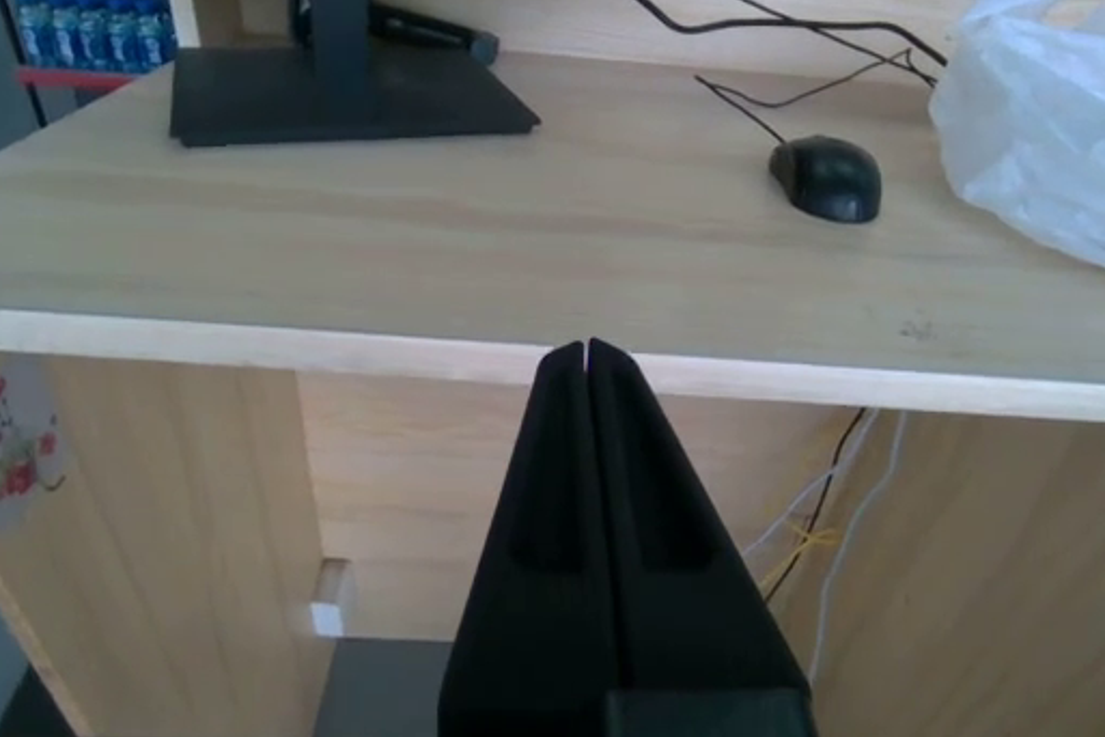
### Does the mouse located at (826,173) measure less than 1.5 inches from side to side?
no

